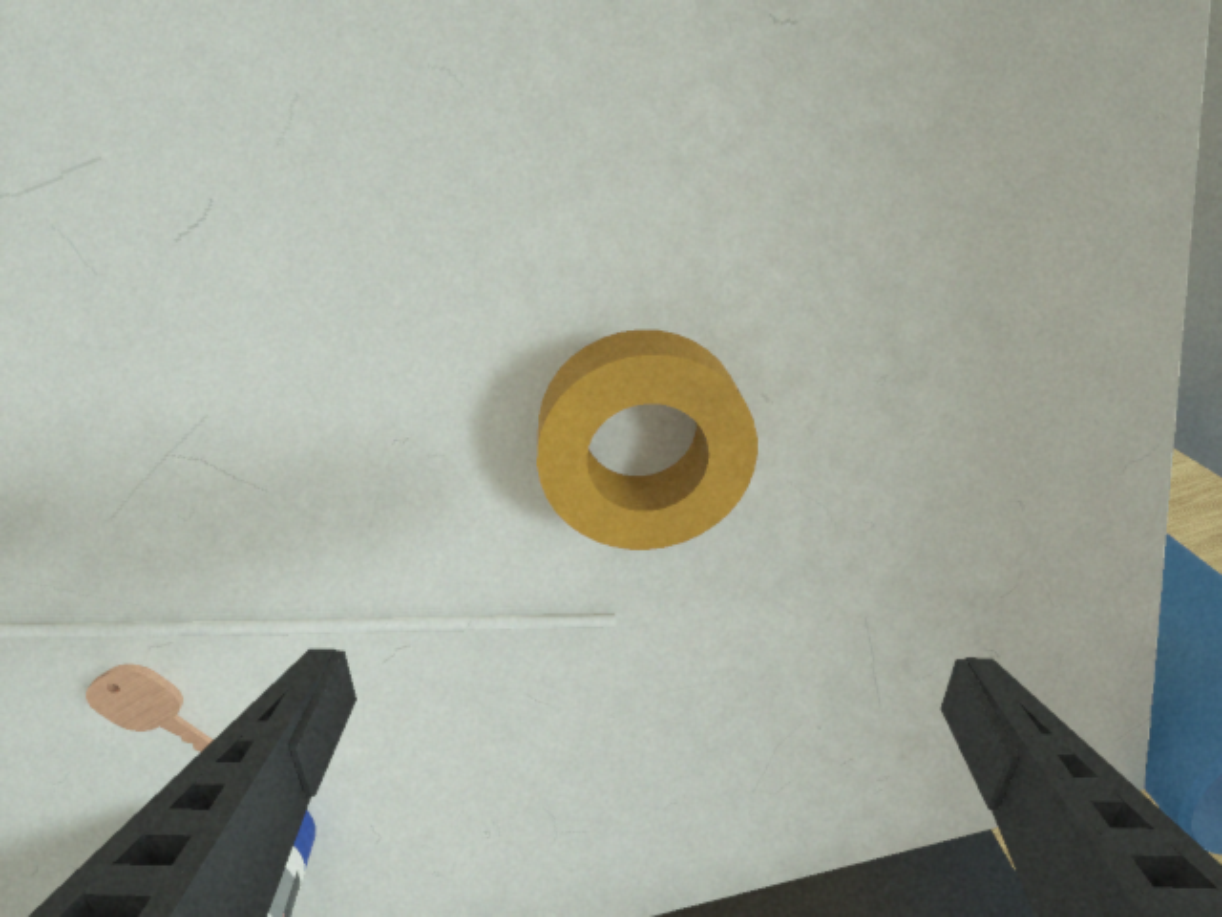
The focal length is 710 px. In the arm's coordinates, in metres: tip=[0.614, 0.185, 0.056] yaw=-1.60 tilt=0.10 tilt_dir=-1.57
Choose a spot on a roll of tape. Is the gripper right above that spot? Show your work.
Roll of tape: at (667, 491)
Where the gripper would land: (607, 422)
Gap right in the picture ~ 0.015 m
Gap up in the picture ~ -0.017 m
Picture right, in the arm's axes = (cos(yaw), sin(yaw)) = (cos(-1.60), sin(-1.60)) = (-0.029, -1.000)
Picture up, in the arm's axes = (-sin(yaw), cos(yaw)) = (1.000, -0.029)
Move = gap right * picture right + gap up * picture up = 0.015 * (-0.029, -1.000) + (-0.017) * (1.000, -0.029) = (-0.017, -0.015) m
Target = tip + move = (0.614, 0.185) + (-0.017, -0.015) = (0.597, 0.170) m
Distance to move = sqrt((-0.017)**2 + (-0.015)**2) = 0.023 m
Lined up (within 0.02 m)? 0.023 >= 0.02, so no
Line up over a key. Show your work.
Key: at (142, 703)
Where the gripper would land: (607, 422)
Gap right in the picture ~ -0.155 m
Gap up in the picture ~ -0.097 m
Picture right, in the arm's axes = (cos(yaw), sin(yaw)) = (cos(-1.60), sin(-1.60)) = (-0.029, -1.000)
Picture up, in the arm's axes = (-sin(yaw), cos(yaw)) = (1.000, -0.029)
Move = gap right * picture right + gap up * picture up = -0.155 * (-0.029, -1.000) + (-0.097) * (1.000, -0.029) = (-0.093, 0.158) m
Target = tip + move = (0.614, 0.185) + (-0.093, 0.158) = (0.521, 0.343) m
Distance to move = sqrt((-0.093)**2 + 0.158**2) = 0.183 m
Lined up before moving (within 0.02 m)? 0.183 >= 0.02, so no
